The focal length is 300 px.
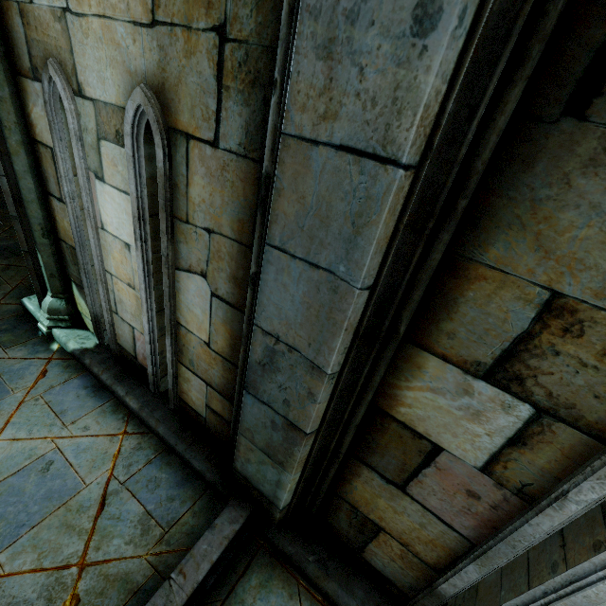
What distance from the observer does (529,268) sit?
0.99m

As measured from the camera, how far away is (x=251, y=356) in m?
1.67

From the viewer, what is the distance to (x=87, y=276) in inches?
115

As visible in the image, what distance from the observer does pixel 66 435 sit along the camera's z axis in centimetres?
264

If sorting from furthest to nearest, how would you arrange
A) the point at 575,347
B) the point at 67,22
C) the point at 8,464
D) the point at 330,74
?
the point at 8,464 > the point at 67,22 > the point at 575,347 > the point at 330,74

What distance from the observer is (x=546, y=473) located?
1.21m

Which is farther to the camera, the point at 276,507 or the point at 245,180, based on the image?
the point at 276,507

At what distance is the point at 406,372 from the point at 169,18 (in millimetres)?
1972

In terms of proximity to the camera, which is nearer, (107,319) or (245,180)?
(245,180)

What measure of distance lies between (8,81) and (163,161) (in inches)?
72.5

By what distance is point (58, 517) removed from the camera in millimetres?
2172

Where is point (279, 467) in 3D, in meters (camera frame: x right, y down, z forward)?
(-0.15, 1.04, 1.92)

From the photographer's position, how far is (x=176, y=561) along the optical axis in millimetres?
2104

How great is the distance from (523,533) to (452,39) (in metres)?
1.84

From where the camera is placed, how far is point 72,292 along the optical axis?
132 inches

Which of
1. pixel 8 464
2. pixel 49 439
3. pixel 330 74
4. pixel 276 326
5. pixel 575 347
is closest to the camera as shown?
pixel 330 74

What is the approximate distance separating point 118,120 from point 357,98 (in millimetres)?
1689

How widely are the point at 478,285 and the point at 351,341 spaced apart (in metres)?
0.54

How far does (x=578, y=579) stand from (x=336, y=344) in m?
1.42

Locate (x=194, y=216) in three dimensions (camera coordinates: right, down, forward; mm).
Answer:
(-645, -515, 1803)

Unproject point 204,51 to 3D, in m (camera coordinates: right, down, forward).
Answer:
(-0.45, -1.13, 1.37)

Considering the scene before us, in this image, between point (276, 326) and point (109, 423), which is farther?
point (109, 423)

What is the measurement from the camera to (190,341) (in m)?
2.35
